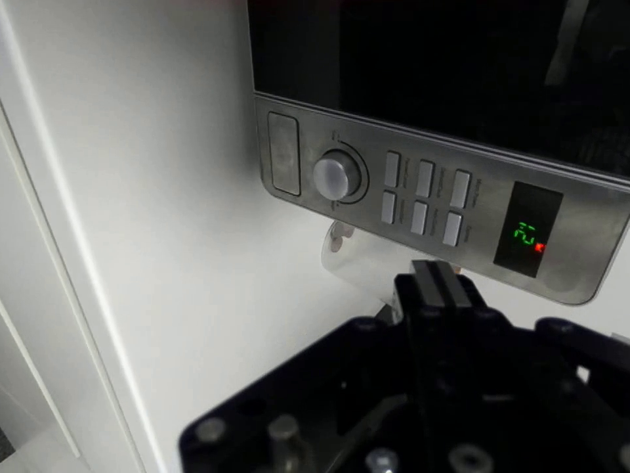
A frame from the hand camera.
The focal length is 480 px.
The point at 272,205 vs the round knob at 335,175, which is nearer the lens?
The round knob at 335,175.
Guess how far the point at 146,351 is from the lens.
33.3 cm.
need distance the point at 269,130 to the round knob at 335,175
6.4 cm.
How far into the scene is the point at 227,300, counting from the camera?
38.4 cm.
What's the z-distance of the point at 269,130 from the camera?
32.3 cm.
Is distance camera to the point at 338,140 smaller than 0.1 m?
No.
